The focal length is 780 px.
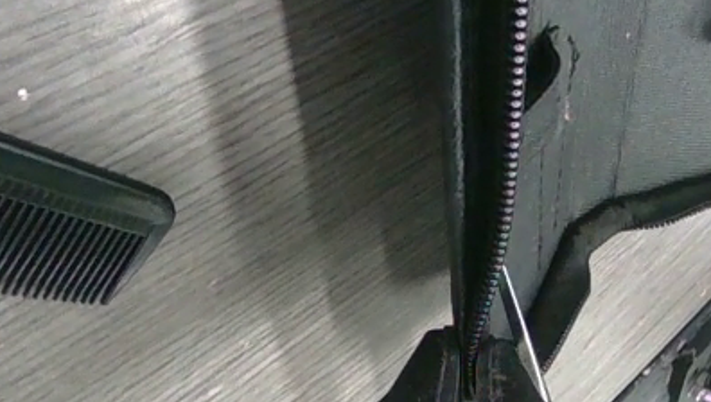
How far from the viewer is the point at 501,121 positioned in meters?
0.122

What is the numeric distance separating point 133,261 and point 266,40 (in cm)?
4.0

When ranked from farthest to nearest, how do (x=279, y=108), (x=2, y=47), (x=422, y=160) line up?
(x=422, y=160) > (x=279, y=108) > (x=2, y=47)

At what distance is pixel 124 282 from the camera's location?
0.419ft

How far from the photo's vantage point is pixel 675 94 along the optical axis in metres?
0.210

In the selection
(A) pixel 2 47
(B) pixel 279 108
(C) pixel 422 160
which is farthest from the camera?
(C) pixel 422 160

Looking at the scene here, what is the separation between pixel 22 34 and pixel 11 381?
0.053 metres

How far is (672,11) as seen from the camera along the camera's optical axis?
0.189 meters

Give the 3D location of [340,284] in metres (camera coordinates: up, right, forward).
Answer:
(-0.018, -0.003, 0.167)

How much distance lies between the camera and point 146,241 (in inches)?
4.90

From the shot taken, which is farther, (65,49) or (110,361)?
(110,361)

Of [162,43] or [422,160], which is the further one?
[422,160]

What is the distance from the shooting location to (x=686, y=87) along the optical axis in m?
0.211

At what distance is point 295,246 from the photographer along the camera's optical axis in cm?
15.2

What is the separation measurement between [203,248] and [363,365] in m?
0.066

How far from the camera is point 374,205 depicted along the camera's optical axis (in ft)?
0.533

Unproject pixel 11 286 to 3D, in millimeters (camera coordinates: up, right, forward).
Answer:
(-12, -47, 115)

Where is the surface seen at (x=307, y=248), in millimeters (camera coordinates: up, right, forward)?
(-9, -9, 155)

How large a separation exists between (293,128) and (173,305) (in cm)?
3.7

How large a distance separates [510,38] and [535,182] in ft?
0.247

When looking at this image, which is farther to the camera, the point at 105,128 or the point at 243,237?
the point at 243,237

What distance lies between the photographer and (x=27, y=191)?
0.358 ft

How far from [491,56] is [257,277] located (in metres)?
0.061
